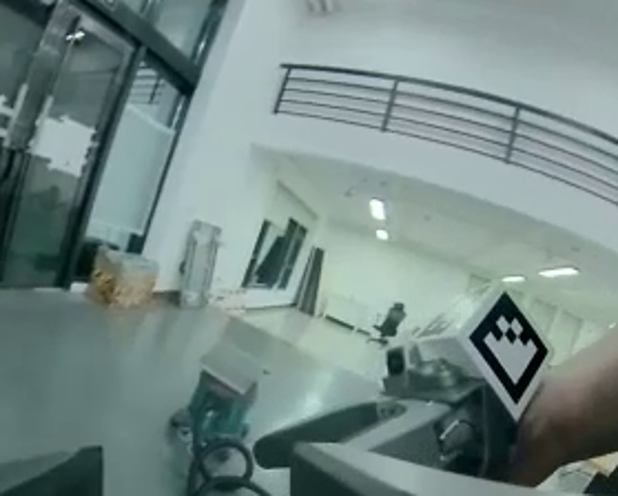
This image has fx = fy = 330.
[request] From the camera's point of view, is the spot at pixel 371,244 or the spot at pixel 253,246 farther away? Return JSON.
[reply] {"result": "spot at pixel 371,244"}
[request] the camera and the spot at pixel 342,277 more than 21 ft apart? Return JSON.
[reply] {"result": true}
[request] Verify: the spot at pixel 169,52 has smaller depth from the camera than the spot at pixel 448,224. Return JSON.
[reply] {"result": true}
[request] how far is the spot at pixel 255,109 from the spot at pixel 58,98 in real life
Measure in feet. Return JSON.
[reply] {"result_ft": 8.9}
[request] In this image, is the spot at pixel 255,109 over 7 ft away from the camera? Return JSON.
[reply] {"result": true}
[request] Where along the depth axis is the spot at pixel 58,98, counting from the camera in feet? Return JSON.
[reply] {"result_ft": 6.9}
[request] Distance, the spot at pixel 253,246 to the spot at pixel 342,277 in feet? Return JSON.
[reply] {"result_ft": 11.8}
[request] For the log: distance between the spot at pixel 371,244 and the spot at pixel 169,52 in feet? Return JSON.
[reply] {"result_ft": 21.3}
